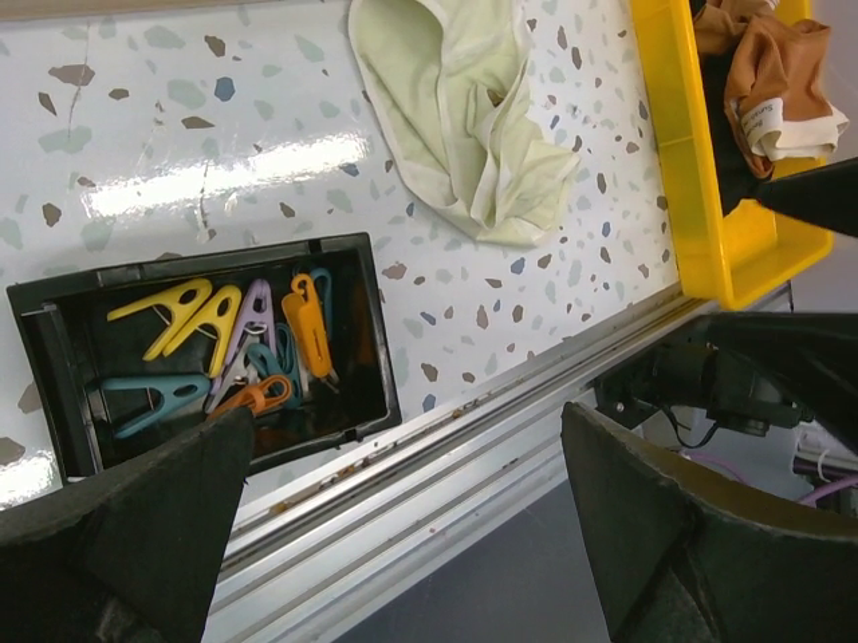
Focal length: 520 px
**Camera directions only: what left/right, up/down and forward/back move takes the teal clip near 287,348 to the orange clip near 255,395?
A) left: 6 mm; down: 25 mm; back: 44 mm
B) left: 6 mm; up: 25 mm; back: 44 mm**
A) left: 6 mm; down: 25 mm; back: 44 mm

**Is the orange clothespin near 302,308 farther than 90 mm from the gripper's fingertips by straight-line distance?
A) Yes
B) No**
A) Yes

